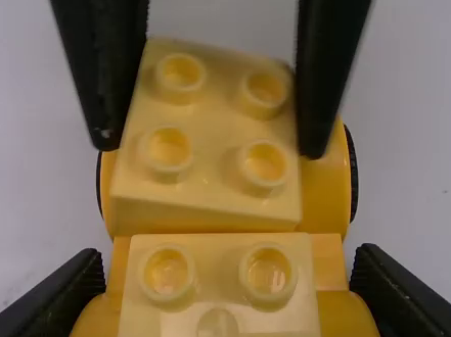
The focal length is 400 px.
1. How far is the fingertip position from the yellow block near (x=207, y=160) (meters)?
It measures 0.037 meters.
